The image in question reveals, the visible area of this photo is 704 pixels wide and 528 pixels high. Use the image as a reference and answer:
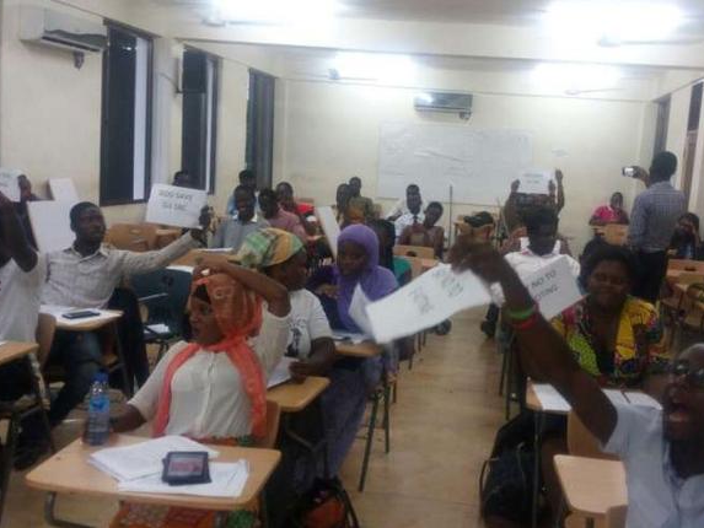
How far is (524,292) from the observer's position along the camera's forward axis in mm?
1540

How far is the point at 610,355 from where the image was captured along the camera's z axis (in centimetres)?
290

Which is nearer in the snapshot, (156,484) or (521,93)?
(156,484)

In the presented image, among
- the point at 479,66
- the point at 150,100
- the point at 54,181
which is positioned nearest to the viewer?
the point at 54,181

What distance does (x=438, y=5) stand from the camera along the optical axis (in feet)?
24.7

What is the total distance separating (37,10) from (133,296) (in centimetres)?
303

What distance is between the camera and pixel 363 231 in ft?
12.1

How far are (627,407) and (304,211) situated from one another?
8.96m

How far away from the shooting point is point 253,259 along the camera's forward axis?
122 inches

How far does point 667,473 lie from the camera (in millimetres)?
1614

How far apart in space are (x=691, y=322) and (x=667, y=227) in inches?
28.7

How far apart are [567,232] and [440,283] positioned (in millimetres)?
12020

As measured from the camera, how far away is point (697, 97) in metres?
9.42

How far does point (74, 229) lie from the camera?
429 centimetres

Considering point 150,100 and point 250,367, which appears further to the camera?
point 150,100

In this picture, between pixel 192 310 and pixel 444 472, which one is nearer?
pixel 192 310

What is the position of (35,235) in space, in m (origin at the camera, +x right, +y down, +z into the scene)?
(-1.94, -0.18, 4.92)

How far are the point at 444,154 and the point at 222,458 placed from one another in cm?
1115

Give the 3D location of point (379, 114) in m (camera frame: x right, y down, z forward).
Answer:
(0.45, -2.48, 12.98)

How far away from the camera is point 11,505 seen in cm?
329

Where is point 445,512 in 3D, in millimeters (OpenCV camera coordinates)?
(405, 1077, 3373)

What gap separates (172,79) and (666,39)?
5.26 metres

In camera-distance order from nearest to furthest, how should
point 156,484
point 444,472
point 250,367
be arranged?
point 156,484 < point 250,367 < point 444,472
